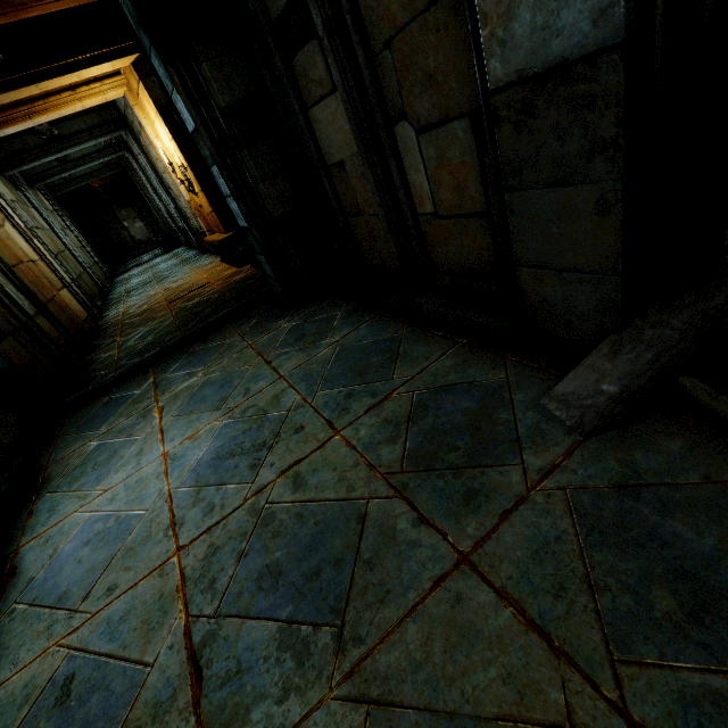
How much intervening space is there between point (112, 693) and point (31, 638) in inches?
26.4

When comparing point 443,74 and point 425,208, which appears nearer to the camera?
point 443,74

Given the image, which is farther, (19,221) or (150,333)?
(19,221)

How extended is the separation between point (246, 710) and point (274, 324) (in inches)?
120

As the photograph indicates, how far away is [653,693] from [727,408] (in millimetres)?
868

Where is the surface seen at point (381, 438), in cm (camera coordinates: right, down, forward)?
(9, 38, 184)

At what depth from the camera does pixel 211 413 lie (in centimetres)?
269

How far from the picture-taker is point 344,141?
2596 millimetres

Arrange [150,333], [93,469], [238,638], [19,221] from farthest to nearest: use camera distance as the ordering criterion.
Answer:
[19,221]
[150,333]
[93,469]
[238,638]

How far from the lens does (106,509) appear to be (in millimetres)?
2201

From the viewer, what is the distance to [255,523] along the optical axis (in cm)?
169

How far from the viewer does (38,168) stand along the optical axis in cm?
1109

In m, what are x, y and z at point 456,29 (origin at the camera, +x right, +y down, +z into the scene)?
(0.39, -1.41, 1.53)

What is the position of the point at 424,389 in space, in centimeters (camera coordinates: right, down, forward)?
(34, 14, 202)

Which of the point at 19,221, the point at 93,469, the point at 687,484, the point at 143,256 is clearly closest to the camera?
the point at 687,484

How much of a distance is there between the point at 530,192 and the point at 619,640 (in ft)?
4.89

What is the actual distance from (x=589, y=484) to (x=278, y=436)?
158 centimetres

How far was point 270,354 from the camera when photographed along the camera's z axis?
10.4 feet

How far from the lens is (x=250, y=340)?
360 cm

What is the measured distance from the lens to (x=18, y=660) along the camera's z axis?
155 cm

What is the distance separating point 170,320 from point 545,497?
6.03 m

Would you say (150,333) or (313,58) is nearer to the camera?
(313,58)

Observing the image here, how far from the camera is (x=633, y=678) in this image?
2.87ft
